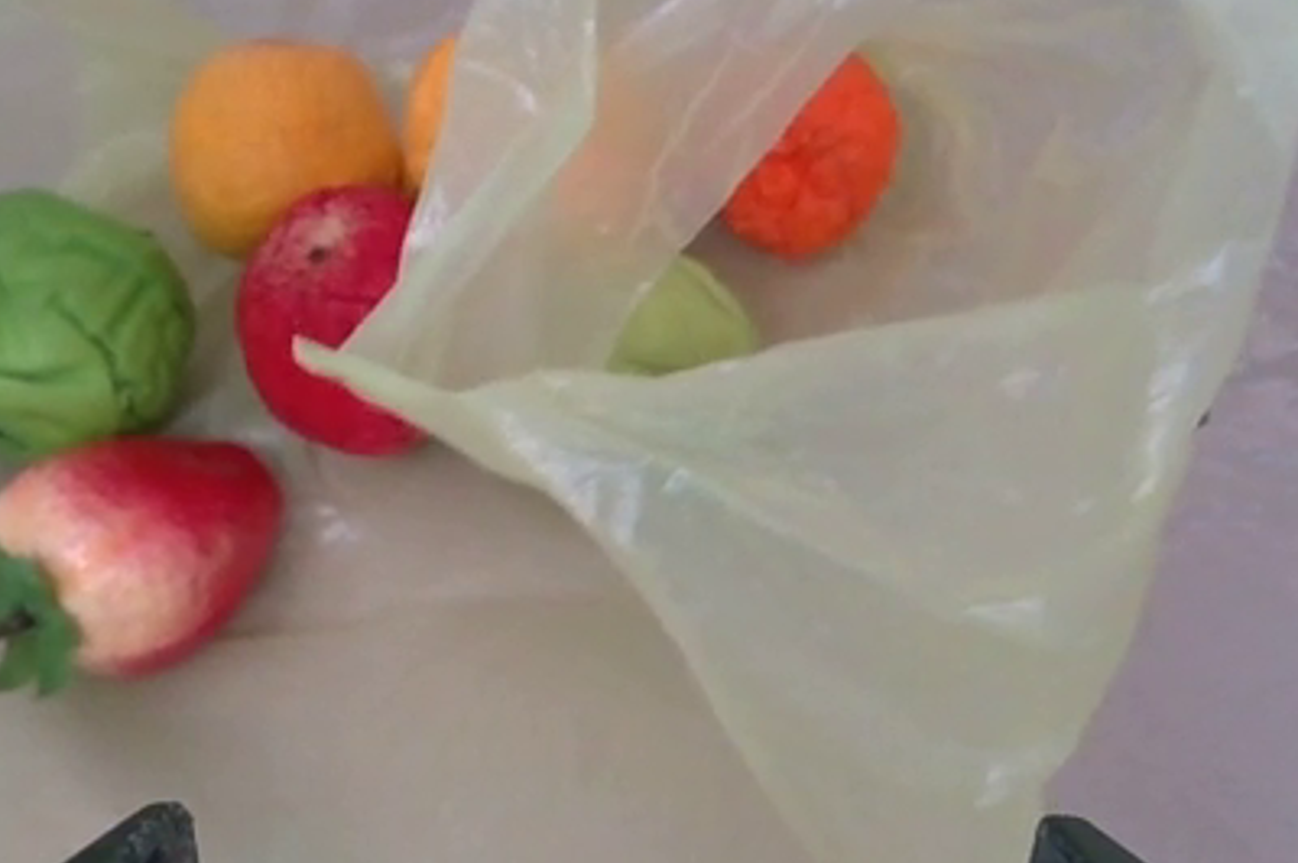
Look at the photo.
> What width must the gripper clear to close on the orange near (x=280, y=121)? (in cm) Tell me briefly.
Around 6.1 centimeters, I'd say.
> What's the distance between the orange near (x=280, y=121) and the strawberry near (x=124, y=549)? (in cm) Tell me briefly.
Best guess: 12.4 centimeters.
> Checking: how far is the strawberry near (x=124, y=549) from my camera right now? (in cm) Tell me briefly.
28.8 centimeters, roughly.
